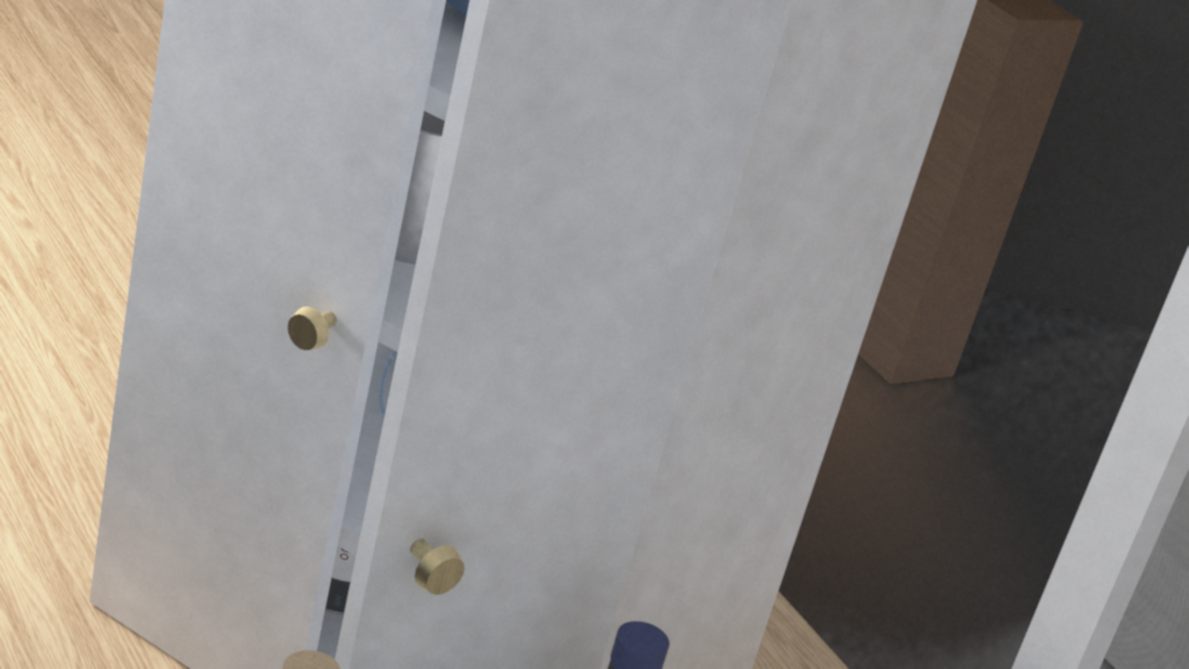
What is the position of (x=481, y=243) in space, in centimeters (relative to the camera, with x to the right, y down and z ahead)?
(-5.6, -4.5, 99.0)

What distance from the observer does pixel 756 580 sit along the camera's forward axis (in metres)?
1.486

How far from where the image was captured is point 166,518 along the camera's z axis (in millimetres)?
1413

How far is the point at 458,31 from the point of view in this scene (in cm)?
126.9

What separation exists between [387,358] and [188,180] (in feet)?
0.951

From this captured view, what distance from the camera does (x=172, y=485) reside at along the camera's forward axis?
1.399m

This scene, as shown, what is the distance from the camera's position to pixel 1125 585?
2.428 m

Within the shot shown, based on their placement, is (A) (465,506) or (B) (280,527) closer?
(A) (465,506)

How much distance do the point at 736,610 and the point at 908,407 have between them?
203.5 cm

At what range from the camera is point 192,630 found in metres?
1.437

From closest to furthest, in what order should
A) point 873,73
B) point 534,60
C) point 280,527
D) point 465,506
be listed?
point 534,60 < point 465,506 < point 873,73 < point 280,527

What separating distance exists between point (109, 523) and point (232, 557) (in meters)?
0.118

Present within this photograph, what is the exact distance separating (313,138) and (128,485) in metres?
0.340

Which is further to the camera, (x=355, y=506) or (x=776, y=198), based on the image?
(x=355, y=506)

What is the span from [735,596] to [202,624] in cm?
38.2

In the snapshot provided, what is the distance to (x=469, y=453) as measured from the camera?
1068 millimetres

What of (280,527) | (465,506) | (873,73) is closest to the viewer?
(465,506)

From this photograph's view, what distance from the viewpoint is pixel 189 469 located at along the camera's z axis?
138.4cm

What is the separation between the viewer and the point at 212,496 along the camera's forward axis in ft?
4.529

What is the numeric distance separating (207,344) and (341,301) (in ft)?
0.420

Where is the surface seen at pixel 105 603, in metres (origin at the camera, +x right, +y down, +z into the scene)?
(-0.361, 0.198, 1.481)

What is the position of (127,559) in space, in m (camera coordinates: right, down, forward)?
(-0.338, 0.163, 1.451)
